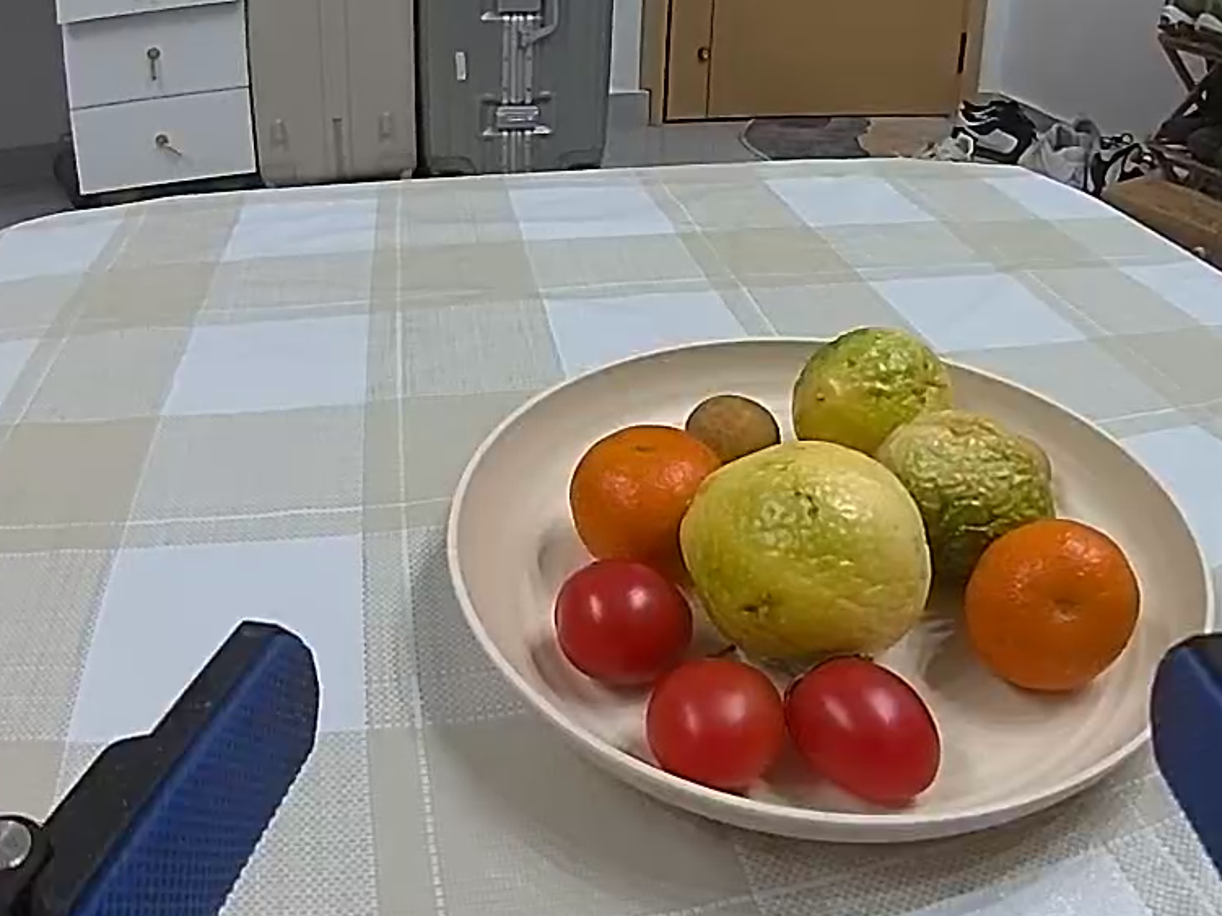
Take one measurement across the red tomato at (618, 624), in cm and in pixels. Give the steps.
Real span ≈ 3.4 cm
Edges: (575, 668), (665, 578)
Span in pixels = √((665 − 575)² + (668 − 578)²) = 127 px
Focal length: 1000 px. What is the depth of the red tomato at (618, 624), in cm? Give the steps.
Depth = focal length × real span / span in pixels = 1000 × 3.4 / 127 = 26.8 cm
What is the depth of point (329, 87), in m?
1.79
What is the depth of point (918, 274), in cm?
55.8
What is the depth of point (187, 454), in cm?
34.6
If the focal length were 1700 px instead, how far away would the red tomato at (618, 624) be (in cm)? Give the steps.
Depth = focal length × real span / span in pixels = 1700 × 3.4 / 127 = 45.5 cm
